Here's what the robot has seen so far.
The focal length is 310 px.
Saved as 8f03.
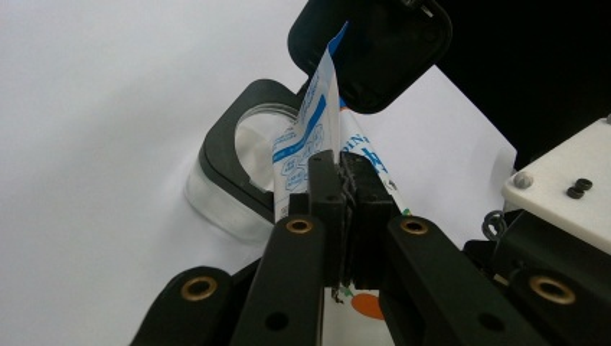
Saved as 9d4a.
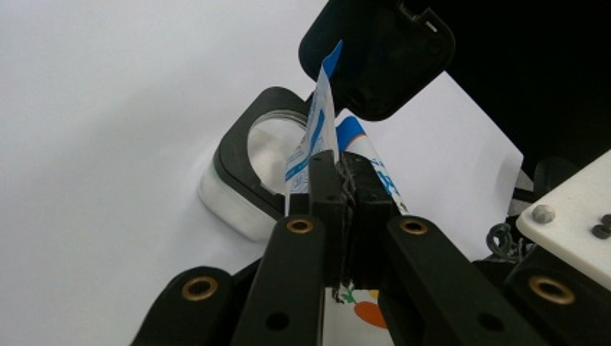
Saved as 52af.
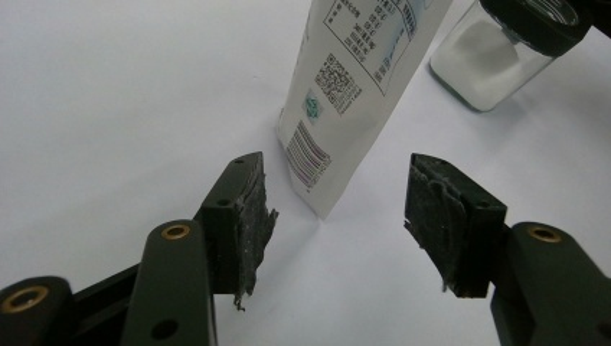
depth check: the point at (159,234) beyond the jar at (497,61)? No.
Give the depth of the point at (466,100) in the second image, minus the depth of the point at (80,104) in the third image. 0.277 m.
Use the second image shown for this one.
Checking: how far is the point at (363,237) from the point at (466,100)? 0.441 m.
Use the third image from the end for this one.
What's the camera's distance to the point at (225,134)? 0.163 m.
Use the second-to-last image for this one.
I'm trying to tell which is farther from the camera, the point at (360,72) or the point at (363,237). The point at (360,72).
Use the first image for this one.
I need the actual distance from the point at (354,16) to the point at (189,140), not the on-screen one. 0.149 m.
